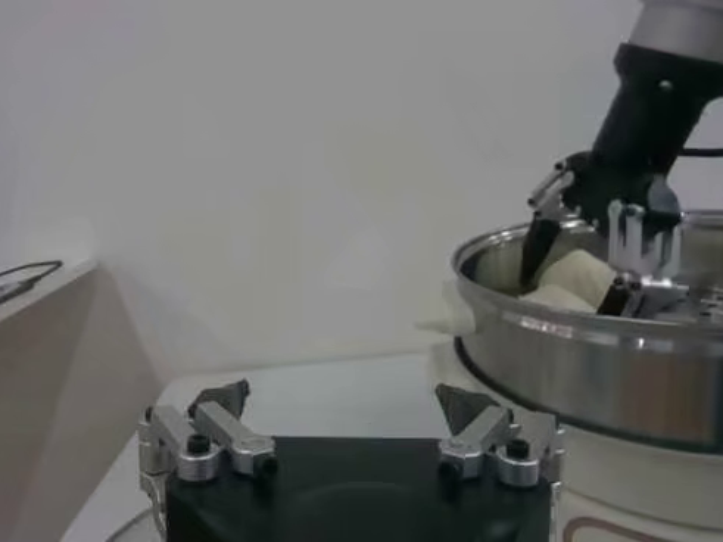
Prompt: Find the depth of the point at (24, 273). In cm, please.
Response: 58.5 centimetres.

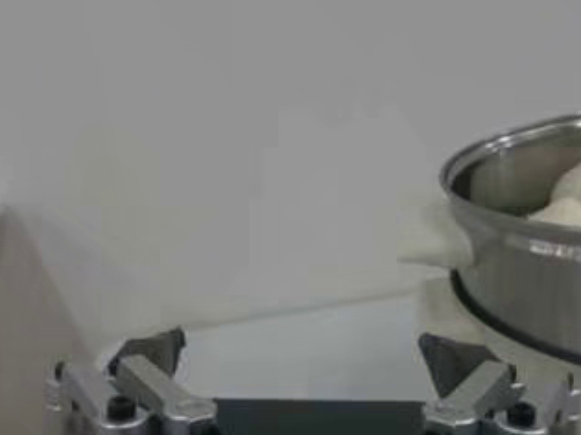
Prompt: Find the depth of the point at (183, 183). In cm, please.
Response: 68.6 centimetres.

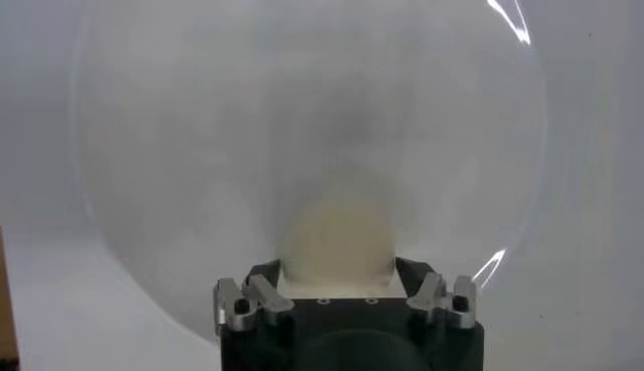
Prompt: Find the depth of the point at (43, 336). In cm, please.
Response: 20.6 centimetres.

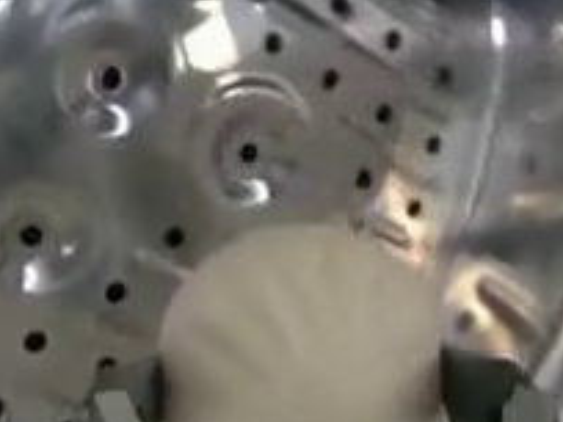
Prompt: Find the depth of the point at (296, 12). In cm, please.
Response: 29.0 centimetres.

